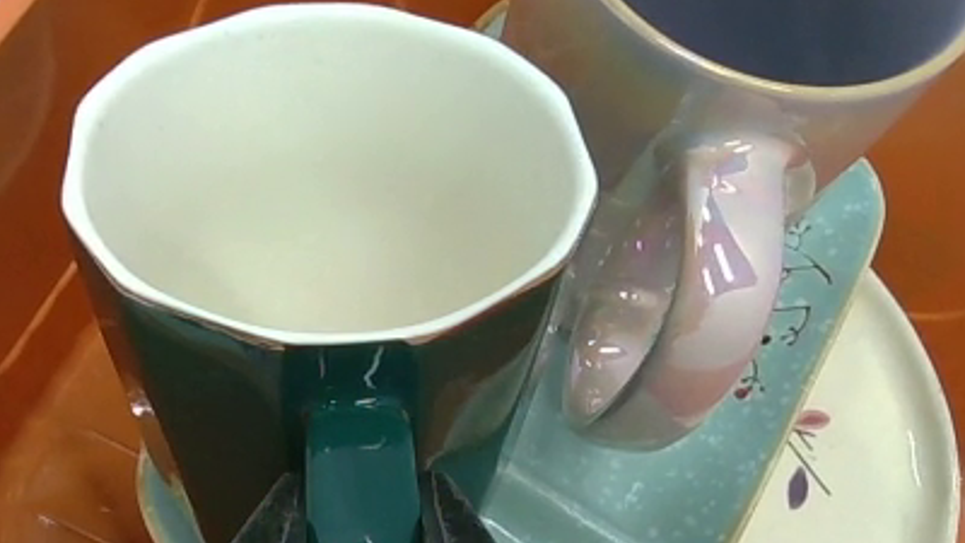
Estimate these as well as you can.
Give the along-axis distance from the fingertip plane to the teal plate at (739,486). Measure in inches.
2.0 in

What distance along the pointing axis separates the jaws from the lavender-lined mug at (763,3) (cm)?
11.0 cm

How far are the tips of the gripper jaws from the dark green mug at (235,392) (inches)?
1.1 in

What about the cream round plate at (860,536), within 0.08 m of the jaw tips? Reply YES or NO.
NO

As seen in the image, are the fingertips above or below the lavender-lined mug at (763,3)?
Below

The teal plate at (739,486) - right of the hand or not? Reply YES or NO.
YES

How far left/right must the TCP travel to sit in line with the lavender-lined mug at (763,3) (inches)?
Right by 3.3 in

